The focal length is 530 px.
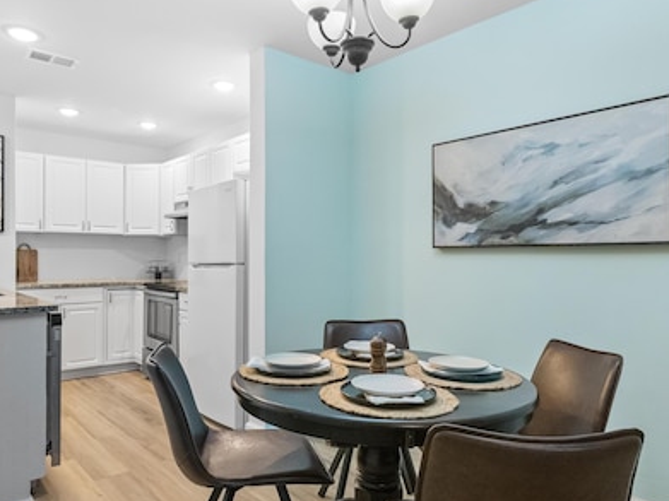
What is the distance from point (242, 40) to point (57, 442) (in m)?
2.40

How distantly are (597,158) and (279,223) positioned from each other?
1764 mm

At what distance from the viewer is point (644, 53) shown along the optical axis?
2.27 m

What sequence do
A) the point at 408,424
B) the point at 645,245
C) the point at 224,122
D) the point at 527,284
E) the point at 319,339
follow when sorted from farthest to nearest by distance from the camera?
the point at 224,122
the point at 319,339
the point at 527,284
the point at 645,245
the point at 408,424

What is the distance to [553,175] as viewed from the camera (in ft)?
8.35

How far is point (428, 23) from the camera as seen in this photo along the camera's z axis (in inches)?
114

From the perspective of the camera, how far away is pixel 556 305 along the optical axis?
8.47 feet

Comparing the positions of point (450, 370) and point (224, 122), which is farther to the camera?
point (224, 122)

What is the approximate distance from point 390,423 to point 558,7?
225 centimetres

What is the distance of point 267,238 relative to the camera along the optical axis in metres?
3.21

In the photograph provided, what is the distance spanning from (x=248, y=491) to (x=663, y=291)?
6.86ft

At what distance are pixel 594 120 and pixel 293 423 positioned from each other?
191cm

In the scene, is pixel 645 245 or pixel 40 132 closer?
pixel 645 245

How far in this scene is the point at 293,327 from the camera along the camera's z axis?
10.9 feet

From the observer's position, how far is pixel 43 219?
4.94 meters

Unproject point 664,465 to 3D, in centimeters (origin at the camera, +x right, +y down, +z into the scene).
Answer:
(137, 89, 227)

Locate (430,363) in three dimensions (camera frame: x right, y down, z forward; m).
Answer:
(0.33, 0.38, 1.85)

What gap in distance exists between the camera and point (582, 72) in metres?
2.47

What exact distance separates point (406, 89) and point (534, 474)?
268 cm

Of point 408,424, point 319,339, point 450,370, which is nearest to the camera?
point 408,424

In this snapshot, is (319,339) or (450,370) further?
(319,339)

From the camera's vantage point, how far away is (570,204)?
2482 millimetres

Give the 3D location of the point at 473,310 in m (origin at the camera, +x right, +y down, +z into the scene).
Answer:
(0.75, 0.32, 2.93)
